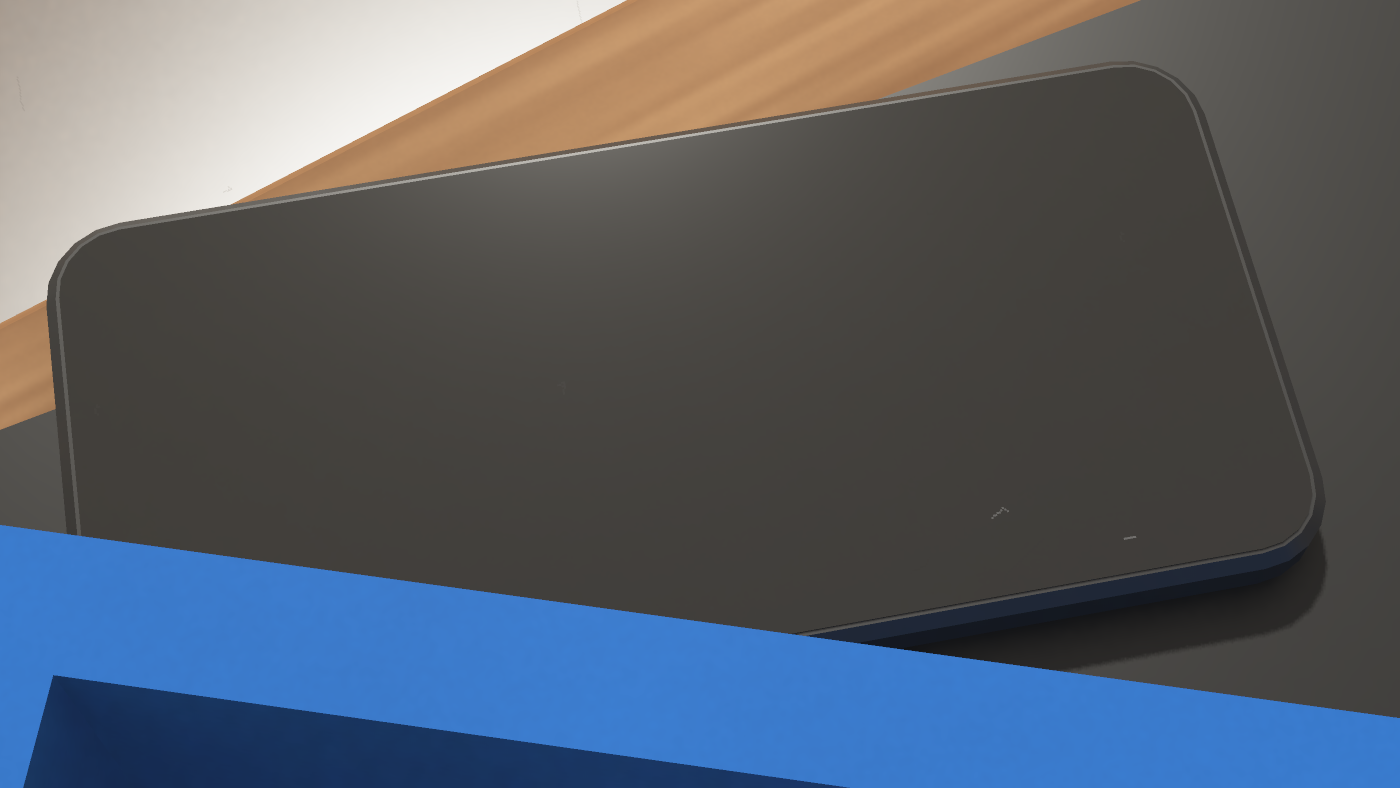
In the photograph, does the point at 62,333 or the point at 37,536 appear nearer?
the point at 37,536

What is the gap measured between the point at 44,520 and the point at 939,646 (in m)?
0.111

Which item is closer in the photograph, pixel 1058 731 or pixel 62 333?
pixel 1058 731

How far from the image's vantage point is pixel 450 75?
3.910 feet

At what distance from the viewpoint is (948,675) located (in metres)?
0.174

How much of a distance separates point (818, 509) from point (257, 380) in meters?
0.071

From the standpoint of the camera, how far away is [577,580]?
296 mm

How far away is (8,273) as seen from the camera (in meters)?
1.145

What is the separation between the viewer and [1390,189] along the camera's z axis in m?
0.328

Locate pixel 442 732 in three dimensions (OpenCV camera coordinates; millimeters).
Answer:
(-18, 24, 172)

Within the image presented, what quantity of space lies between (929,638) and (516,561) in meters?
0.050

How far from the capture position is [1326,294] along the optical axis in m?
0.322

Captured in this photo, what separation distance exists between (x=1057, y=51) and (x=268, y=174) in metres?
0.870

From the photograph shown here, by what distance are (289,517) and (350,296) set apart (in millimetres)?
30

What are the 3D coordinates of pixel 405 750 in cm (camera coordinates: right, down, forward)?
(-2.1, 2.6, 17.8)

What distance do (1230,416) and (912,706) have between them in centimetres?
14.3

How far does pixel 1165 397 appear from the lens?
1.005 feet

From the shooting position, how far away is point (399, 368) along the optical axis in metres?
0.307

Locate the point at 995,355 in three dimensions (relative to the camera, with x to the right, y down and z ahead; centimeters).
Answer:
(3.7, -0.5, 30.9)

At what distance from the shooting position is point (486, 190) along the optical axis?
31.8 centimetres
